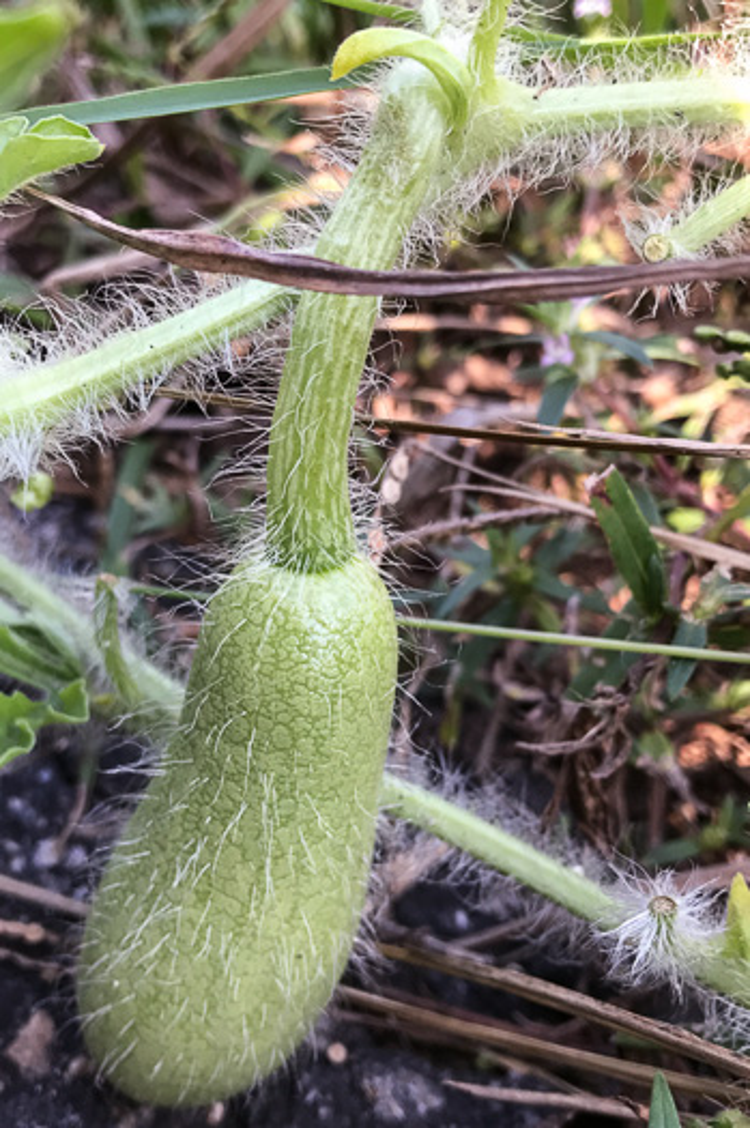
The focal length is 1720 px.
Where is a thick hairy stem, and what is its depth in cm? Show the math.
Location: (347, 331)
Edges: (282, 564), (415, 69)
Size in pixels = sqrt((415 - 282)^2 + (564 - 69)^2) = 513 px
True size ≈ 3.8 cm
Depth = focal length * true size / size in pixels = 1720 * 3.8 / 513 = 12.7 cm
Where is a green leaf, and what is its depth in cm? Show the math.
Location: (196, 97)
Edges: (24, 114), (351, 80)
Size in pixels = sqrt((351 - 24)^2 + (114 - 80)^2) = 329 px
True size ≈ 3.0 cm
Depth = focal length * true size / size in pixels = 1720 * 3.0 / 329 = 15.7 cm
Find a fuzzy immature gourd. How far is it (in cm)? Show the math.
Location: (269, 722)
Edges: (183, 1101), (415, 78)
Size in pixels = sqrt((415 - 183)^2 + (1101 - 78)^2) = 1049 px
True size ≈ 8.5 cm
Depth = focal length * true size / size in pixels = 1720 * 8.5 / 1049 = 13.9 cm
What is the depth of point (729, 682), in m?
0.181
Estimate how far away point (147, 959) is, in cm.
14.6
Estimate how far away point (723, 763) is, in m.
0.182
